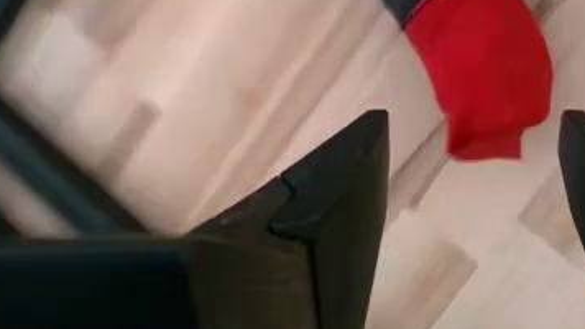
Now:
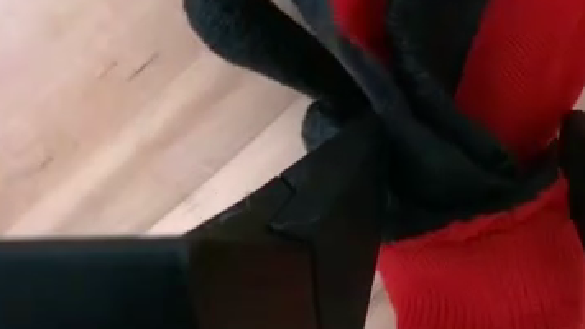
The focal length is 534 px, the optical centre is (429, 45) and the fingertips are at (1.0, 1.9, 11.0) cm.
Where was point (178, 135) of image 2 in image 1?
[333, 40]
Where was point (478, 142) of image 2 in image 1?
out of view
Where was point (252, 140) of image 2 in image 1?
[365, 36]
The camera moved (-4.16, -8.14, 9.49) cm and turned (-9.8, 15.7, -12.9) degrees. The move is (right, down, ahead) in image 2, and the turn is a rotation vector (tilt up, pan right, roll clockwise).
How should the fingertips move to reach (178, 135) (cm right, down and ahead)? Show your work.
Same point in image 1: (333, 40)
Lens distortion: small
With the camera's turn undone = (333, 40) rotated by (9.8, -15.7, 12.9) degrees = (182, -99)
Disparity in y = -99 - 135 = -234 px
Pixels from centre = -99 - 45 = -144 px
Depth = (focal length * move down - pixels from centre * move ahead) / disparity = (534 * (-8.14) - (-144) * 9.49) / (-234) = (-4346.76 - (-1366.56)) / (-234) = -2980.2 / (-234) = 12.7 cm
Right of the camera = (x - centre x) * depth / focal length = (178 - 429) * 12.7 / 534 = -6.0 cm
Down from the camera = (y - centre y) * depth / focal length = (135 - 45) * 12.7 / 534 = 2.1 cm
From the fingertips = (right, down, depth) - fingertips = (-6.0, 2.1, 12.7) - (1.0, 1.9, 11.0) = (-7.0, 0.2, 1.7) cm
If I closed now, would that point be between the fingertips? no
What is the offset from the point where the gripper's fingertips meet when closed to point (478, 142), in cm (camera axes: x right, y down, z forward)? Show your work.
Same point in image 1: out of view, so can't triangulate
Estimated depth ≈ 9.4 cm
Right of the camera = (x - centre x) * depth / focal length = (478 - 429) * 9.4 / 534 = 0.9 cm
Down from the camera = (y - centre y) * depth / focal length = (142 - 45) * 9.4 / 534 = 1.7 cm
From the fingertips = (right, down, depth) - fingertips = (0.9, 1.7, 9.4) - (1.0, 1.9, 11.0) = (-0.1, -0.2, -1.6) cm
If I closed now, would that point be between the fingertips? yes
